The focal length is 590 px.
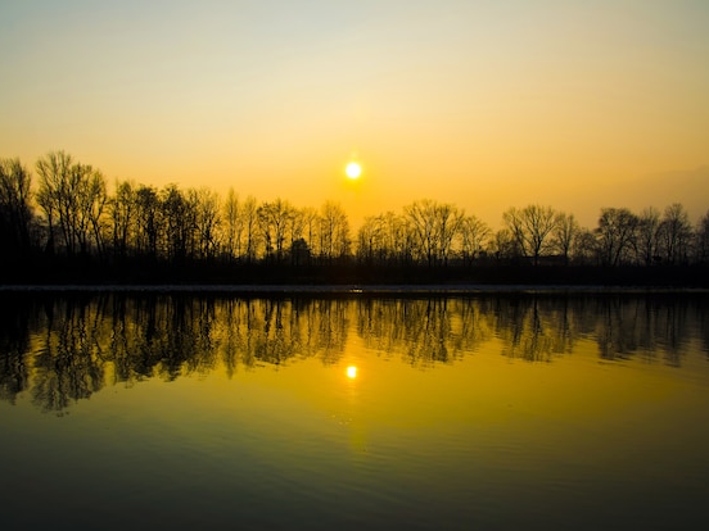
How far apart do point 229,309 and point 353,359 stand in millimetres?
19867

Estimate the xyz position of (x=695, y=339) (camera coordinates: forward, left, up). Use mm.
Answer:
(25427, -14530, -3154)

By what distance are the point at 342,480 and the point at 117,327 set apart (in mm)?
20370

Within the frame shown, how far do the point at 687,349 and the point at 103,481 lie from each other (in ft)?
70.1

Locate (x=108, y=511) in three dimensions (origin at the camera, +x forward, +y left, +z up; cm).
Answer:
(735, 307, -307)

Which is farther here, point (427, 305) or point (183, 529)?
point (427, 305)

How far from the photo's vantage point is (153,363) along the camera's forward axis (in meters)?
17.5

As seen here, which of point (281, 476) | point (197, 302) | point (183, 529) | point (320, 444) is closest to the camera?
point (183, 529)

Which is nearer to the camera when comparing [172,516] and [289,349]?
[172,516]

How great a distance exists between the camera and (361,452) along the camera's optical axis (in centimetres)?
969

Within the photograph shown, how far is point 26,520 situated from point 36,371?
32.5 ft

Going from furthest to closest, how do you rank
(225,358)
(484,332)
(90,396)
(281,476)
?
(484,332) > (225,358) > (90,396) > (281,476)

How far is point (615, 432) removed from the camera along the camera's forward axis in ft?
37.2

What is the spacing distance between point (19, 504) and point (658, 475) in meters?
9.04

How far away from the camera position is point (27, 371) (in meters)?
15.8

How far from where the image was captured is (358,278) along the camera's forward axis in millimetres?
76951

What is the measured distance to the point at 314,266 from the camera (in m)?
79.7

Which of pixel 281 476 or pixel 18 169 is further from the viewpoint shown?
pixel 18 169

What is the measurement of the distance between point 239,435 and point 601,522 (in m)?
5.98

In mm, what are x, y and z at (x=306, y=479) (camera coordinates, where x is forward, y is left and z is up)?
(8460, 690, -3061)

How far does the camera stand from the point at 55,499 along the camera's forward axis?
7.69 meters

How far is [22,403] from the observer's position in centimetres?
1255

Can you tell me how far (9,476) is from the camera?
846cm
